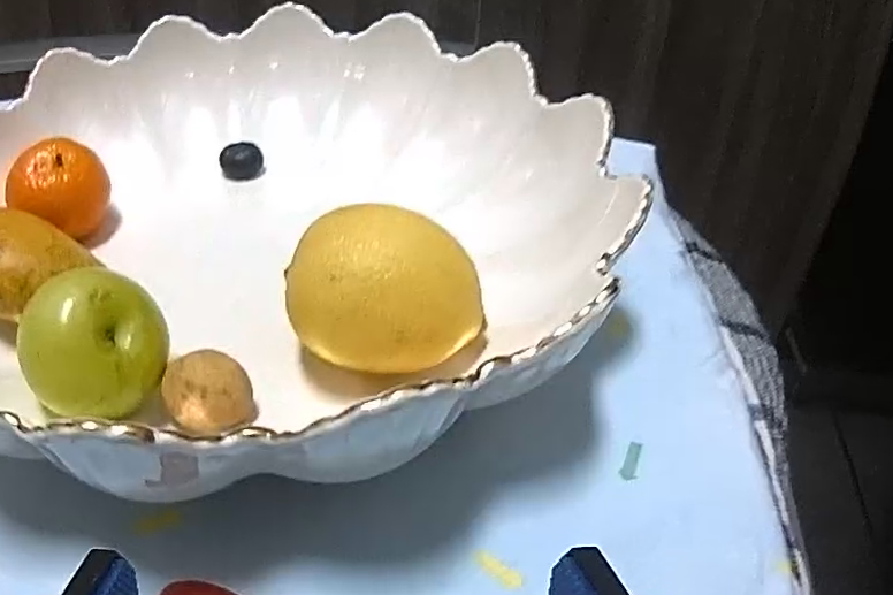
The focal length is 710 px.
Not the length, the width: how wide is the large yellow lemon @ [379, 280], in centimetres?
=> 5.9 centimetres
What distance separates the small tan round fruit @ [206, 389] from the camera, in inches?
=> 8.1 inches
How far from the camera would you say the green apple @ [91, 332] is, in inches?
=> 7.6 inches
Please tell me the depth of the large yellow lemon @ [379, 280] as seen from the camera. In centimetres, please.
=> 20.1 centimetres
